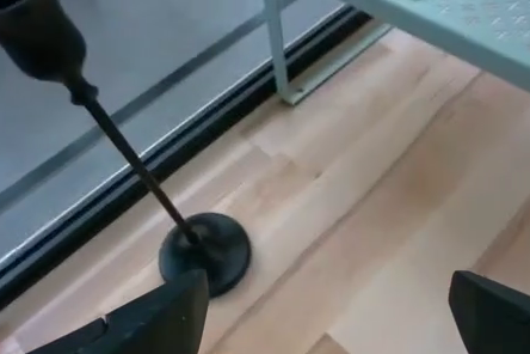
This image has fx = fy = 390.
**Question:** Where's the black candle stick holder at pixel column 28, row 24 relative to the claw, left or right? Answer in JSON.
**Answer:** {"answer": "left"}

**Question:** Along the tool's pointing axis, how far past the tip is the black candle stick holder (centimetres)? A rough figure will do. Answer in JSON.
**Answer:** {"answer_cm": 3}

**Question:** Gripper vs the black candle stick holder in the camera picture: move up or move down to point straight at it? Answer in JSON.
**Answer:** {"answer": "up"}

